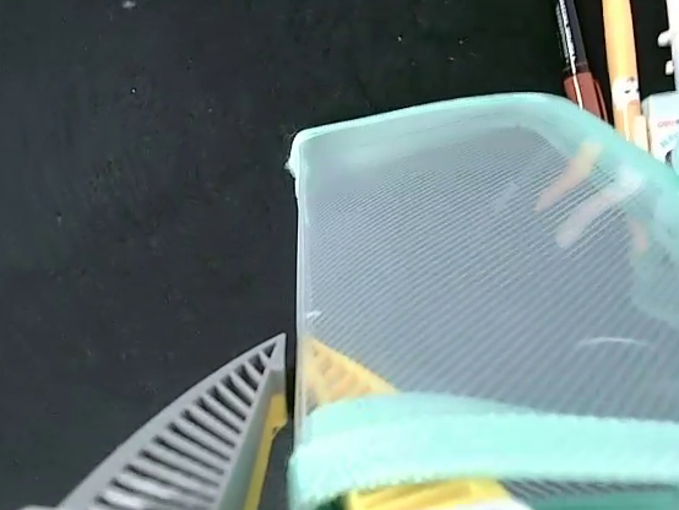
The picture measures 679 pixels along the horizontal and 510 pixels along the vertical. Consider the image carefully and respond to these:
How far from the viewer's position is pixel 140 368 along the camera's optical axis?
0.285m

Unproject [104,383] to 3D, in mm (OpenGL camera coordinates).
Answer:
(-123, -67, -288)

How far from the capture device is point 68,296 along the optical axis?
0.943 ft

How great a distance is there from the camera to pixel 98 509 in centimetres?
7.6

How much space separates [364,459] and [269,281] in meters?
0.193

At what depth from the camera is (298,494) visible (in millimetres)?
89

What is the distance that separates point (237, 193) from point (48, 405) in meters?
0.153

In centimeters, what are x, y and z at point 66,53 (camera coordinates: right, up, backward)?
(-13.8, 10.2, -28.0)

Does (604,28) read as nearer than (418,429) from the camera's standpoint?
No

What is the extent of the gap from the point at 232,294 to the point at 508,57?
0.172m

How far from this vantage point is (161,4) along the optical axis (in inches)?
10.76

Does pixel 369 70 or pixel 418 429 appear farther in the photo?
pixel 369 70

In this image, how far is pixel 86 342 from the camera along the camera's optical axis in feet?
0.945

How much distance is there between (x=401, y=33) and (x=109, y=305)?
0.648 feet

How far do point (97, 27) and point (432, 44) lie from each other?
16.5 centimetres

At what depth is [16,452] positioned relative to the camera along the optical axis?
0.297m

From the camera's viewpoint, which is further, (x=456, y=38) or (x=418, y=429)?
(x=456, y=38)

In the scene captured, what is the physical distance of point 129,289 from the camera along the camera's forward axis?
283 mm

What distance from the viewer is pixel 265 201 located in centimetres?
27.3

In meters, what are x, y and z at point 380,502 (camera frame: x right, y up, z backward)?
(0.006, -0.036, -0.081)

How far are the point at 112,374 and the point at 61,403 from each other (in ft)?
0.109
